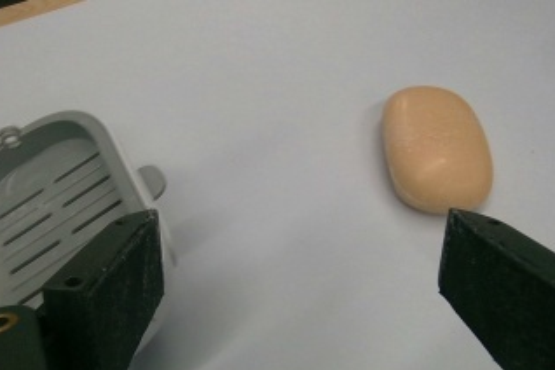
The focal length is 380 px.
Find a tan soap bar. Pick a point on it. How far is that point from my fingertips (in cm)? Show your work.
Where the fingertips would meet: pixel (296, 231), depth ≈ 11.2 cm
Tan soap bar: pixel (437, 152), depth ≈ 20.2 cm
Ahead = object depth - fingertip depth = 20.2 - 11.2 = 9.0 cm
Right of the fingertips ≈ 8.5 cm
Down from the fingertips ≈ -3.7 cm
Straight-line distance = √(ahead² + right² + down²) = √(9.0² + 8.5² + (-3.7)²) = 12.9 cm
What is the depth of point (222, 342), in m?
0.172
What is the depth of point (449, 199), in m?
0.197
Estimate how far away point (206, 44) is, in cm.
29.8
